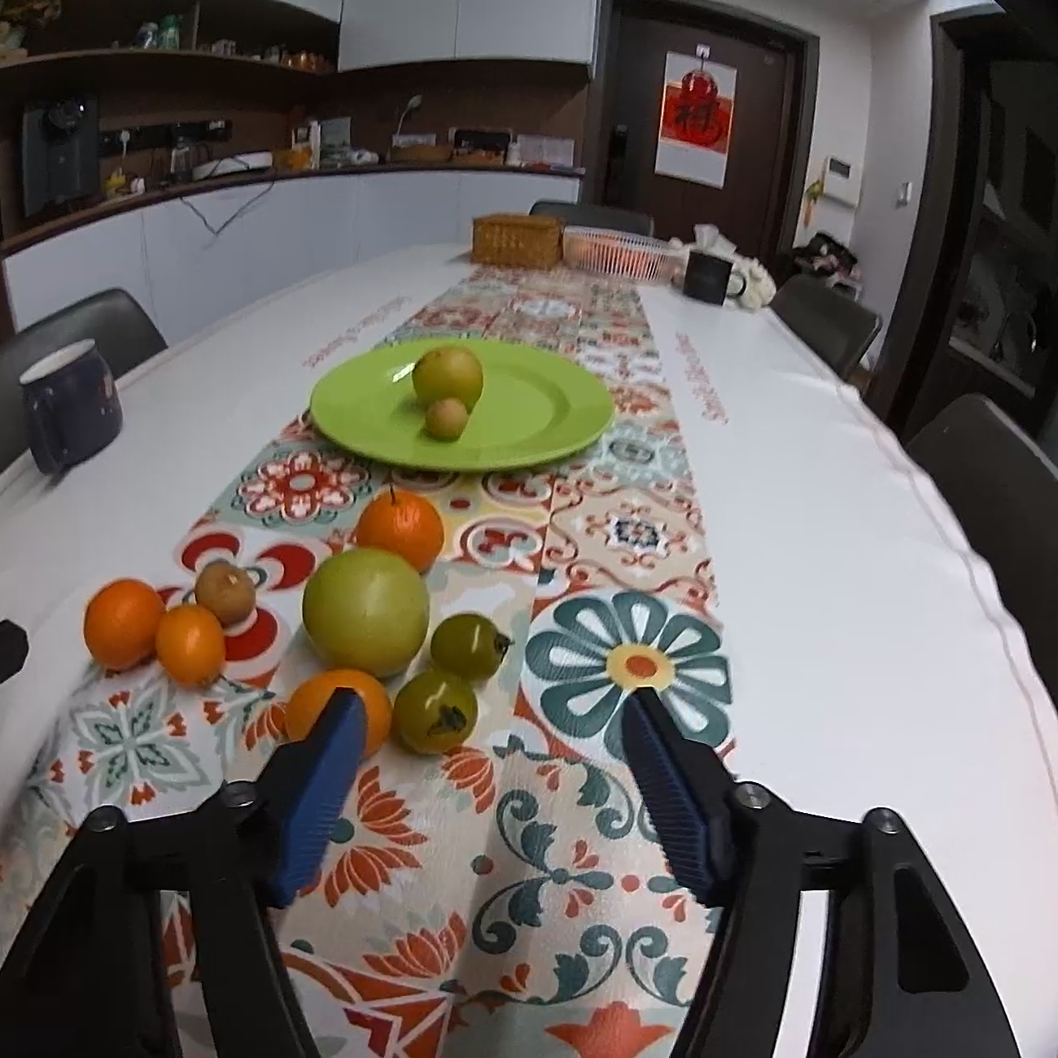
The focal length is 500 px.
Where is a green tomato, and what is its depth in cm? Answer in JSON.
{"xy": [435, 710], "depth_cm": 15.9}
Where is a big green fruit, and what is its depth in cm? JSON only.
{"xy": [366, 601], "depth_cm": 16.8}
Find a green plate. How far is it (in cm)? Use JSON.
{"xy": [543, 405], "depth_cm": 36.5}
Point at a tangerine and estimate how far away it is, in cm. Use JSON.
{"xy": [122, 618], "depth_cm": 16.3}
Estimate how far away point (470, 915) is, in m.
0.129
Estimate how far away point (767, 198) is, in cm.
163.0
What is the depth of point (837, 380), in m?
0.553
